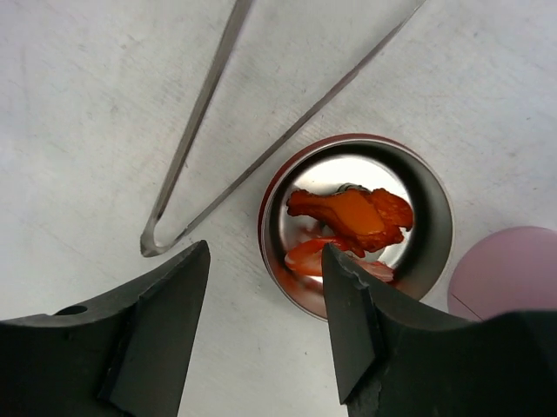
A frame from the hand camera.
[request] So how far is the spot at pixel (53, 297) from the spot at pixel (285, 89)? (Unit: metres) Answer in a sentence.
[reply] The segment joining the spot at pixel (53, 297) and the spot at pixel (285, 89) has a length of 0.244 m.
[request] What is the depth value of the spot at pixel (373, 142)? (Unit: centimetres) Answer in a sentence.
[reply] From the lens, the spot at pixel (373, 142) is about 19.1 cm away.
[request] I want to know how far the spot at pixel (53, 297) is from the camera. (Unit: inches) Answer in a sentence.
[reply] Along the camera's viewing axis, the spot at pixel (53, 297) is 10.7 in out.
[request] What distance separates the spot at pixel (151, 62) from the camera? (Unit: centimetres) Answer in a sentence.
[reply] The spot at pixel (151, 62) appears at a camera distance of 24.2 cm.
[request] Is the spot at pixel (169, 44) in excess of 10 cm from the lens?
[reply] yes
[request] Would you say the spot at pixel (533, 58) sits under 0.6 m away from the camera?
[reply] yes
